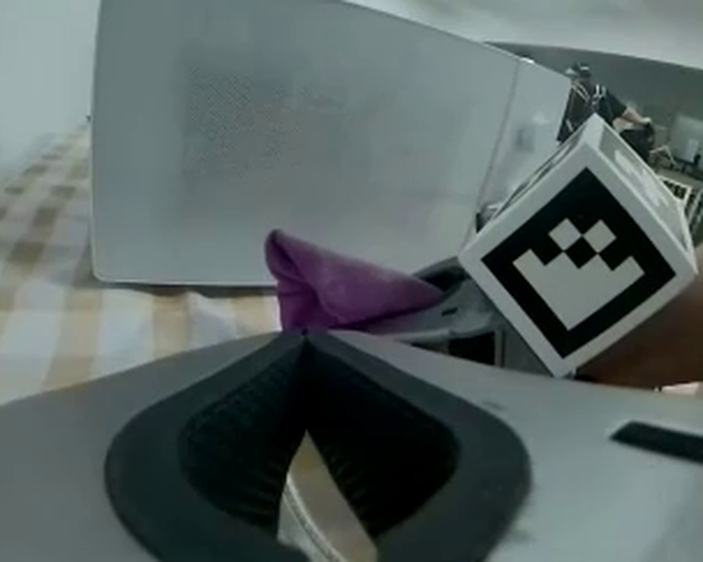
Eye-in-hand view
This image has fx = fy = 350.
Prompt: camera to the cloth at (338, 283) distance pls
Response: Roughly 213 millimeters.

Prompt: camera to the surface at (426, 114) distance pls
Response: Roughly 271 millimeters.

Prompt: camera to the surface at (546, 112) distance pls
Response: Roughly 327 millimeters.

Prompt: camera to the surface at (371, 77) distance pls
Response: Roughly 232 millimeters.

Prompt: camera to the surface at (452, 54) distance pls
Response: Roughly 246 millimeters.

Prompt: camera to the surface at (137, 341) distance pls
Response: Roughly 236 millimeters.

